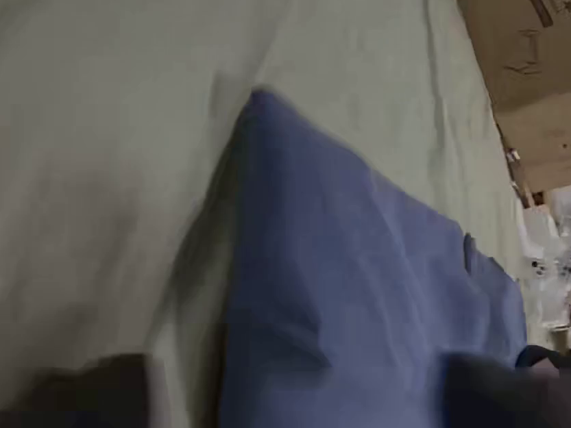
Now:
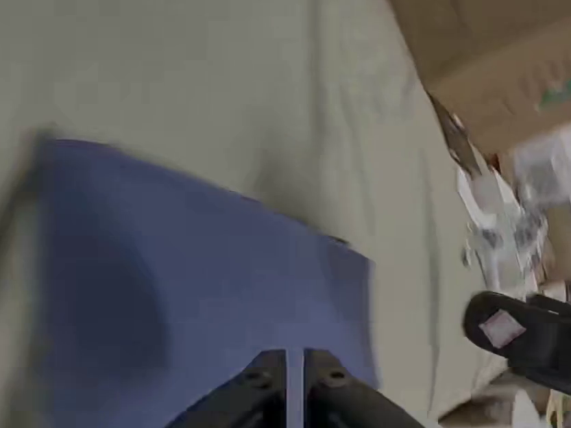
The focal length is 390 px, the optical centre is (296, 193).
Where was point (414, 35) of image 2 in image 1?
[488, 68]
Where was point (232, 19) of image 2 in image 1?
[381, 23]
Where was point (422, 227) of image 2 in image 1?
[497, 246]
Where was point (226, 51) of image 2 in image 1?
[381, 50]
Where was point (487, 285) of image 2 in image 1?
[531, 313]
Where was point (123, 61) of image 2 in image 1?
[319, 37]
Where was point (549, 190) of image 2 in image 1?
out of view
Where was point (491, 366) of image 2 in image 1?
hidden
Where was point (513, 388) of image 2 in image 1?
hidden
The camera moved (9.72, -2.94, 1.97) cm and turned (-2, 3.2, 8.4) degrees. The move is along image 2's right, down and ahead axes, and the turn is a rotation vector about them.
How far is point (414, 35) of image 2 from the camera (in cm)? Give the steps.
Same point in image 1: (488, 68)
Lens distortion: too large to triangulate
Depth ≈ 87.3 cm
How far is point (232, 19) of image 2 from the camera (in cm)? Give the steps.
Same point in image 1: (381, 23)
Lens distortion: too large to triangulate
Depth ≈ 33.6 cm
